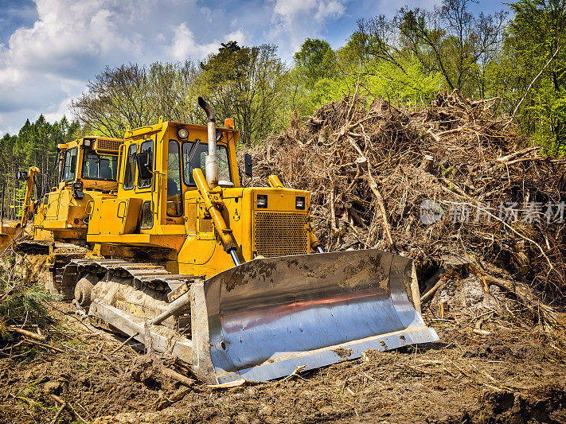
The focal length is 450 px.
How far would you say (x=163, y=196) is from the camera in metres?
6.37

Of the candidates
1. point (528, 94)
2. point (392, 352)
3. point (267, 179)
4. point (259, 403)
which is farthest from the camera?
point (528, 94)

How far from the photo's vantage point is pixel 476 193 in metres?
8.29

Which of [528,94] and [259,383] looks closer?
[259,383]

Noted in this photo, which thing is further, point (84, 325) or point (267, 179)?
point (267, 179)

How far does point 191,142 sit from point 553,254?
622 centimetres

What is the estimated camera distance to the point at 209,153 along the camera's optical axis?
574cm

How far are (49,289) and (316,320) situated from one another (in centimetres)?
601

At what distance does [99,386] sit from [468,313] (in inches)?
225

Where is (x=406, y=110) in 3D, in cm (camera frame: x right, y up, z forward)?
(281, 230, 1034)

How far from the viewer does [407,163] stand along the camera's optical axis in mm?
9303

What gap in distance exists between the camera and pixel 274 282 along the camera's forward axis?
195 inches

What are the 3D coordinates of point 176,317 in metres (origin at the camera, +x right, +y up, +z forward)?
(-1.19, -1.17, 5.05)

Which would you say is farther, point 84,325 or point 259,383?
point 84,325

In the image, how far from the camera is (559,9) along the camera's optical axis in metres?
17.9

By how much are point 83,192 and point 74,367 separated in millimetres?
6197

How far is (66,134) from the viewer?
6129 centimetres

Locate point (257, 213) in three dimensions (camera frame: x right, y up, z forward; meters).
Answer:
(-0.32, -0.02, 5.63)

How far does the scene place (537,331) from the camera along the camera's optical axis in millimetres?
6865

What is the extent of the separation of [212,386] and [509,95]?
2095 centimetres

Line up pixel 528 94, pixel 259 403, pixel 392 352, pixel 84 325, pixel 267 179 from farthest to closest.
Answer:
pixel 528 94, pixel 267 179, pixel 84 325, pixel 392 352, pixel 259 403

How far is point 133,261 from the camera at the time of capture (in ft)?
24.4

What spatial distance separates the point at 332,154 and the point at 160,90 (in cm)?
2072
